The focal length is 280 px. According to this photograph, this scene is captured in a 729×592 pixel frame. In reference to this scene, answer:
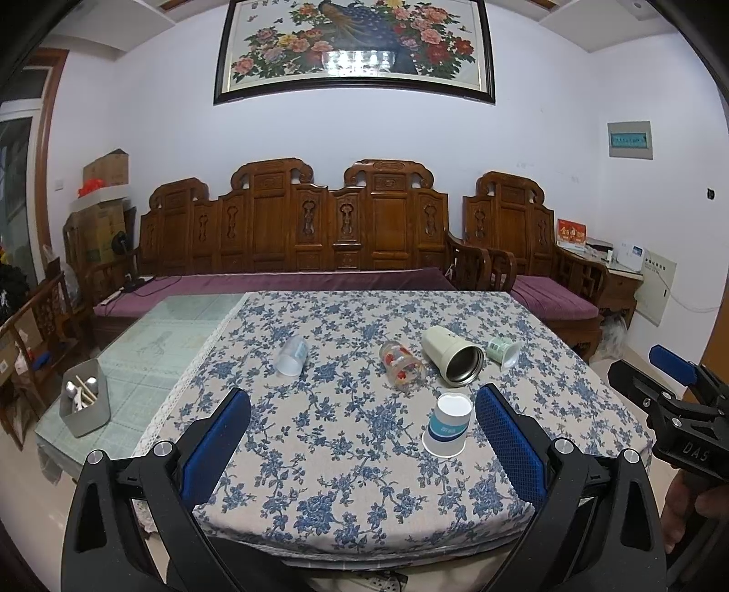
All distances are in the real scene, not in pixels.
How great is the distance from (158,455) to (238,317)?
0.79m

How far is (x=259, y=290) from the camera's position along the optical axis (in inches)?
51.68

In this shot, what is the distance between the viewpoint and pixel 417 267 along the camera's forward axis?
1.61 metres

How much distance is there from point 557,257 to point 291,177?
69.91 inches

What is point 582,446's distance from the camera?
339 mm

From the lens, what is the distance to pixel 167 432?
0.37m

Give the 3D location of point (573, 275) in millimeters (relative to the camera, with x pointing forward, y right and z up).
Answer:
(1363, 1288, 209)

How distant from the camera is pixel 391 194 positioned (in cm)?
152.8

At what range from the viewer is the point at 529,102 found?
127.9 centimetres

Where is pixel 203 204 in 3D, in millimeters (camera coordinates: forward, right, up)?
(1500, -1037, 676)

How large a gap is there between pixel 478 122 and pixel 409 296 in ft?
4.38

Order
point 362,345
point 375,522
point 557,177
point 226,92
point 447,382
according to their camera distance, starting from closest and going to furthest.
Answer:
1. point 375,522
2. point 447,382
3. point 362,345
4. point 226,92
5. point 557,177

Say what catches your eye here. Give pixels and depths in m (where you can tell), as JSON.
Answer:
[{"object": "cream steel-lined mug", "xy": [452, 355], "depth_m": 0.491}, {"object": "clear plastic cup", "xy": [293, 355]}, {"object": "blue band", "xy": [447, 430]}, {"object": "carved wooden sofa", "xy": [296, 237], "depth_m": 1.562}, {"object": "grey utensil box", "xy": [85, 403]}, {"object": "small green cup", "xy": [504, 349], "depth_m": 0.550}]

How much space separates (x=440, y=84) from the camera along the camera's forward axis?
126.7 centimetres

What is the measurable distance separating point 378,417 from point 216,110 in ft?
6.47

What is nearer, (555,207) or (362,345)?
(362,345)

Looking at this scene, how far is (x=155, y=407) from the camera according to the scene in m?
0.42

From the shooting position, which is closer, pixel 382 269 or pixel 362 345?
pixel 362 345
